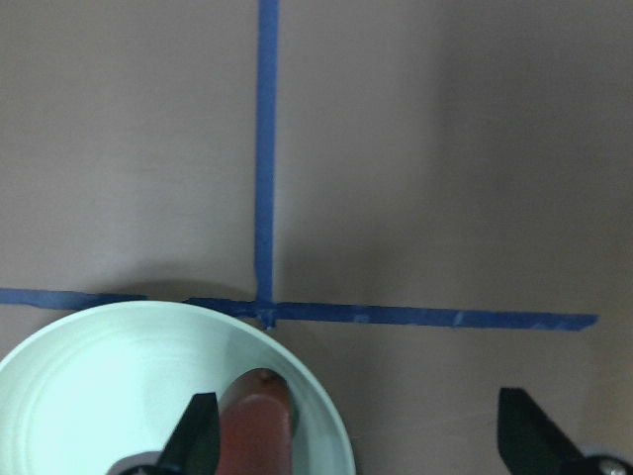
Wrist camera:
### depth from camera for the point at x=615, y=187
About 21.9 cm

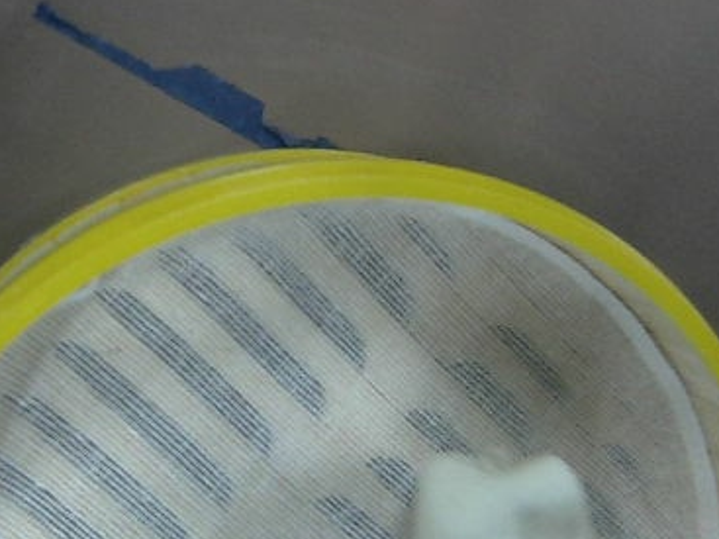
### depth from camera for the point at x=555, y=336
About 22.3 cm

